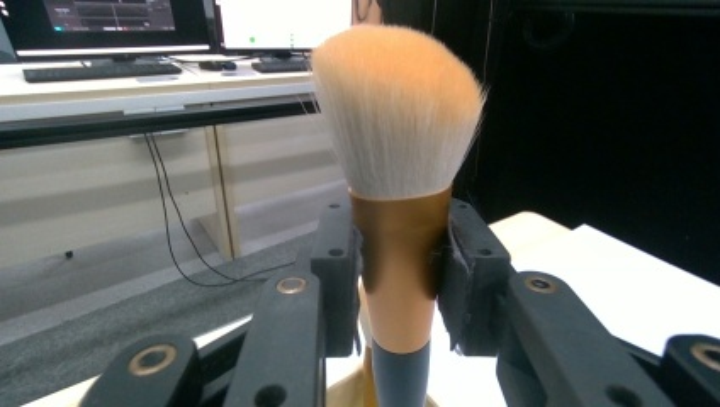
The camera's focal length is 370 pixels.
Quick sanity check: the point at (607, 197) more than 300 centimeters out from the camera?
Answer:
No.
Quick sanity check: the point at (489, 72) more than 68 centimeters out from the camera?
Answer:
Yes.
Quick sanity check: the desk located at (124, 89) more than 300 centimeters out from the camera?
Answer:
No.
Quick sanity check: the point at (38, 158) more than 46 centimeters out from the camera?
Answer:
Yes.
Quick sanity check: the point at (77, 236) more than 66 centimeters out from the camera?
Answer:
Yes.
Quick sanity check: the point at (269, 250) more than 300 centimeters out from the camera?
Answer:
No.
